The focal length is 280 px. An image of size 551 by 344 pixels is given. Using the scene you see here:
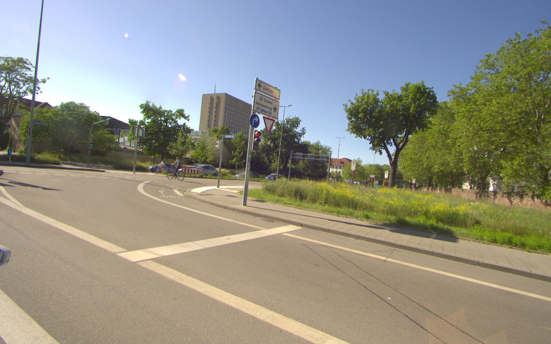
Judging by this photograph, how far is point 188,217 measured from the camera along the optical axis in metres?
8.69

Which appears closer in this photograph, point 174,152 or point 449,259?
point 449,259

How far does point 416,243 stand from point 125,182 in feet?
51.0

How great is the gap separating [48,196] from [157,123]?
47721 mm

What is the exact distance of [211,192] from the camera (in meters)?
16.5

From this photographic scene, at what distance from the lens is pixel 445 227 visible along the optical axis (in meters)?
10.6

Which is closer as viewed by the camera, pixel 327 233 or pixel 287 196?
pixel 327 233

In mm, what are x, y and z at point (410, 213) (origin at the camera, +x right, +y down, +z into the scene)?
(5838, 1442, 12331)

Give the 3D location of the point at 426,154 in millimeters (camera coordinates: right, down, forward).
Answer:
(24322, -3967, 45930)

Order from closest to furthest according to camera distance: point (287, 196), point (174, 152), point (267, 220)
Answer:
point (267, 220), point (287, 196), point (174, 152)

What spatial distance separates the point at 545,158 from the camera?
24703 mm

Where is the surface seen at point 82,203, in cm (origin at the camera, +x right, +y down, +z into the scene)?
(-600, 71, 877)

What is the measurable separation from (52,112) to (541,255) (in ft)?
159

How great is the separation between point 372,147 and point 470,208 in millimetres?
12502

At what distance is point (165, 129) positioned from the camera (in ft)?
168

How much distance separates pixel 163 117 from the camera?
55449 mm

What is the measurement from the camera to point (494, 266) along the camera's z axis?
22.7 ft

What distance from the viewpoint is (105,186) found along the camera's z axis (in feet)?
45.4

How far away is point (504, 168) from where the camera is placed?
32870 millimetres

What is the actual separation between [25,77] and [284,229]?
71.3 meters

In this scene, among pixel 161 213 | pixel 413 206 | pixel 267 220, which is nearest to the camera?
pixel 161 213

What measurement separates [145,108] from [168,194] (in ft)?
138

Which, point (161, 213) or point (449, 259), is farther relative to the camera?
point (161, 213)
